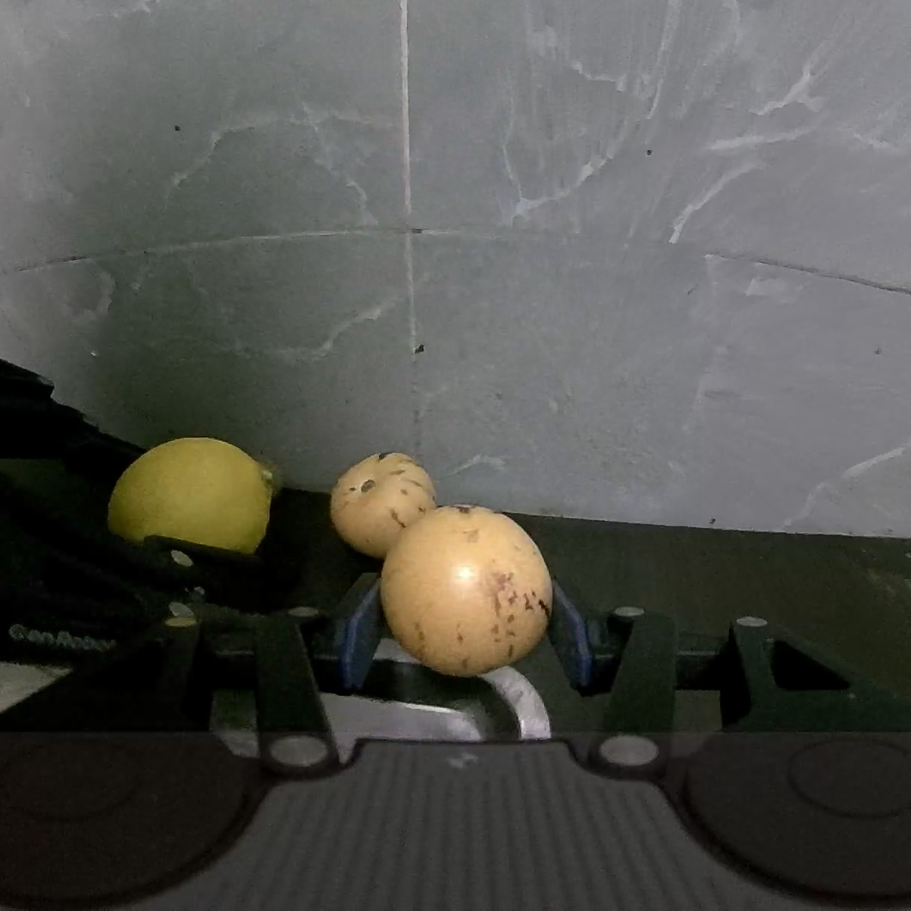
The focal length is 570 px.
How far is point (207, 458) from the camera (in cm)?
18.3
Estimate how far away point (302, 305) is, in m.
0.248
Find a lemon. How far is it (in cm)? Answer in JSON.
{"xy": [200, 492], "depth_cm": 17.5}
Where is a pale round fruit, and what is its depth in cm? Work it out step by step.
Pixel: (465, 583)
Endpoints: (426, 514), (502, 664)
Apparent span = √((502 − 426)² + (664 − 514)²) = 168 px
Physical span ≈ 4.0 cm
Depth = focal length × physical span / apparent span = 570 × 4.0 / 168 = 13.6 cm
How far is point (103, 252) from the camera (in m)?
0.237
